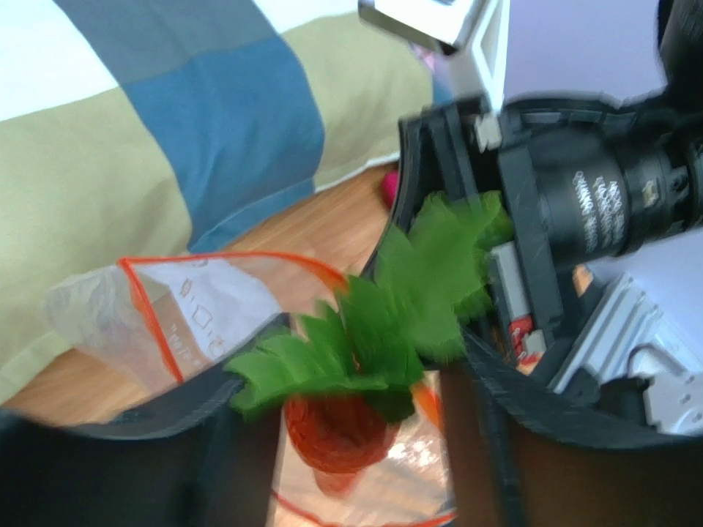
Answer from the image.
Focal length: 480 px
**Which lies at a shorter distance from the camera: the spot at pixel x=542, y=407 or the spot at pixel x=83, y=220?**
the spot at pixel x=542, y=407

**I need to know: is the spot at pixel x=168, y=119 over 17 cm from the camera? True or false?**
true

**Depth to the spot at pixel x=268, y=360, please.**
about 10.8 cm

